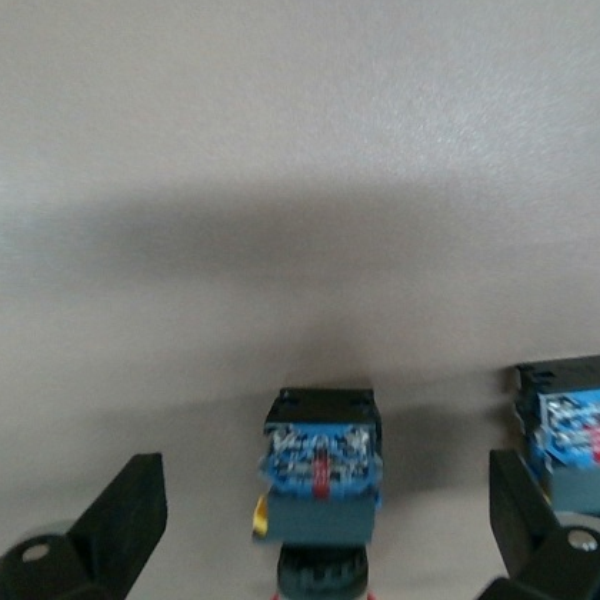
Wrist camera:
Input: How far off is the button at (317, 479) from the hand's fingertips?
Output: About 0.6 cm straight-line.
